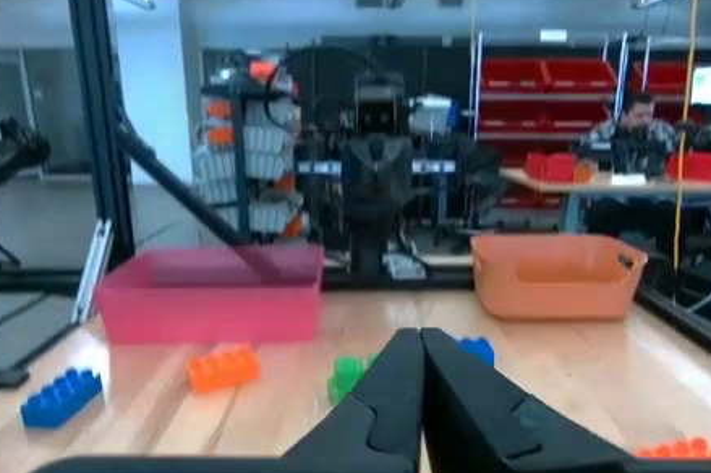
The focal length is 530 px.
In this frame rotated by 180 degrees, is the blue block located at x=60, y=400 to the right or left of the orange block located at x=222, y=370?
right
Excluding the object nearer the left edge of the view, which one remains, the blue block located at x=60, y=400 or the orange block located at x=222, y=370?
the orange block
